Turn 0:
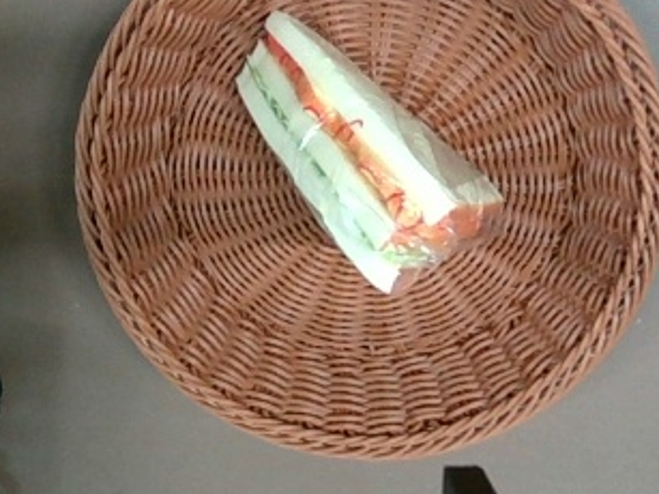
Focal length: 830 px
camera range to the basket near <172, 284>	46.1 centimeters
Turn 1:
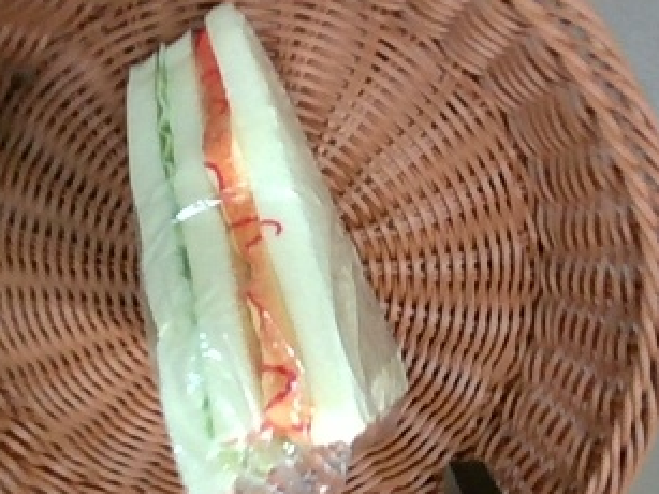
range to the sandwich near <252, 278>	22.7 centimeters
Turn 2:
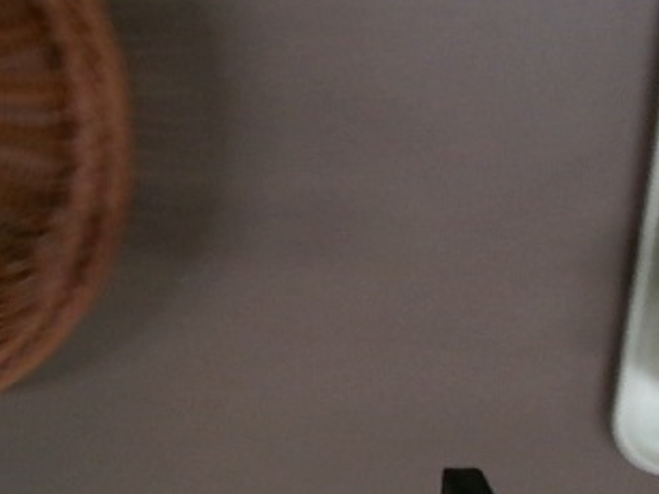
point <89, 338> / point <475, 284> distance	19.9 centimeters
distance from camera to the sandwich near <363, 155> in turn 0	35.6 centimeters
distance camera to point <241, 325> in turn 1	22.3 centimeters
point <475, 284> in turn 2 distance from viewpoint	41.7 centimeters
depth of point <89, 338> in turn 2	43.2 centimeters
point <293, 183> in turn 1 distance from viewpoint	23.5 centimeters
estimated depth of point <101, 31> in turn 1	29.2 centimeters
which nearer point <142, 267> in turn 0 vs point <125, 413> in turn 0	Point <142, 267> in turn 0
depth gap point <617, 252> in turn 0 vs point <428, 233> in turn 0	7.7 centimeters
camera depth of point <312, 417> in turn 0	46.4 centimeters
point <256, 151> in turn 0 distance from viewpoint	44.9 centimeters
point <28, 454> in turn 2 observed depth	45.9 centimeters
